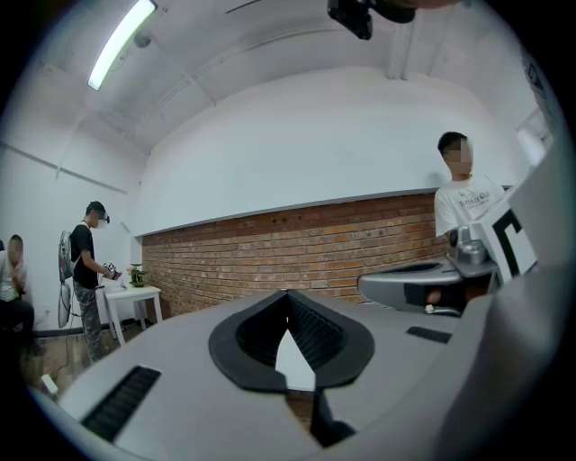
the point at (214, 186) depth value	102.4 cm
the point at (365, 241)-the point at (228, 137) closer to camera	the point at (365, 241)
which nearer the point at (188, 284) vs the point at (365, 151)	the point at (365, 151)
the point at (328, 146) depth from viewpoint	80.1 cm
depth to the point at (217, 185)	101.9 cm
